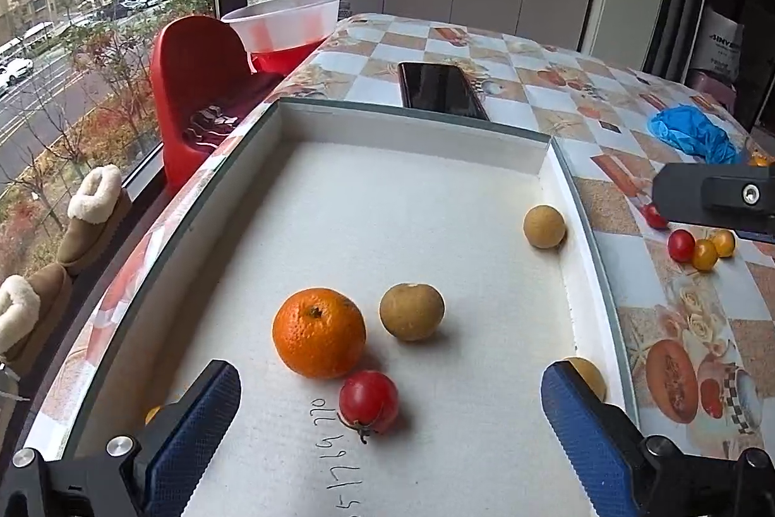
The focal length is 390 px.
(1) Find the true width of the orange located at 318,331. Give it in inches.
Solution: ~1.4 inches.
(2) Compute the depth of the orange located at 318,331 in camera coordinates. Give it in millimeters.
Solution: ~142 millimeters.
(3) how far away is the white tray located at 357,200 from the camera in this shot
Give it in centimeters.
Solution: ~24.3 centimeters.
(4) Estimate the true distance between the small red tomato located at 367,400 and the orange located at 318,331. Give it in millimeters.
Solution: ~32 millimeters.
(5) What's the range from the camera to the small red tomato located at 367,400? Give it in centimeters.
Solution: ~13.0 centimeters.
